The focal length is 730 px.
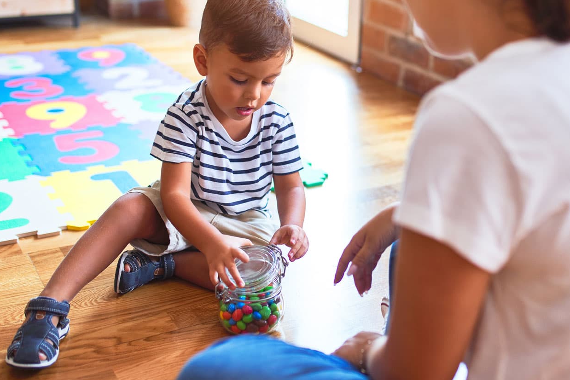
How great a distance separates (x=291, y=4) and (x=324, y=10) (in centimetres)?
31

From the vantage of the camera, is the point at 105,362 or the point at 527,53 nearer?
the point at 527,53

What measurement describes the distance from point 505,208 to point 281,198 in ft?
2.85

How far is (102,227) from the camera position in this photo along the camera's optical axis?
1.31 metres

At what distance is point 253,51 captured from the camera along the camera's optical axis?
4.02 ft

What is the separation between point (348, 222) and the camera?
168 centimetres

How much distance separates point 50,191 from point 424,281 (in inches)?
53.8

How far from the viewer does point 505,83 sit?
0.56m

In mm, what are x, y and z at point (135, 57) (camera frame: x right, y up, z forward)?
(-618, 546, 2991)

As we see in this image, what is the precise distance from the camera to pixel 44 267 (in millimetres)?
1454

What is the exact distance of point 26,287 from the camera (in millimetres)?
1387

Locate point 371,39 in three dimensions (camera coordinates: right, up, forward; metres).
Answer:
(0.35, 0.60, 2.90)

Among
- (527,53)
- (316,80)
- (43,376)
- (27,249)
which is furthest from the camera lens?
(316,80)

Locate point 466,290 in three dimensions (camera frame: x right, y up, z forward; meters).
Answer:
(0.15, -0.08, 0.58)

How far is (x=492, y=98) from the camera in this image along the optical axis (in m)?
0.55

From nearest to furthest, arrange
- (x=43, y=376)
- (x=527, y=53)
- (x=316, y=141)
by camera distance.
(x=527, y=53) → (x=43, y=376) → (x=316, y=141)

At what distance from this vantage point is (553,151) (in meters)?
0.54

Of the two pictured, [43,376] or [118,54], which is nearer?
[43,376]

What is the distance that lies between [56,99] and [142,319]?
1.38 meters

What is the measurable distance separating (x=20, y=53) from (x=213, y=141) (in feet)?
6.56

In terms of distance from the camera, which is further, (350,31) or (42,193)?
(350,31)

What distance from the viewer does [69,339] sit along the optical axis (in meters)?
1.23

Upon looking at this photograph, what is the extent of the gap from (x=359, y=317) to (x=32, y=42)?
243cm
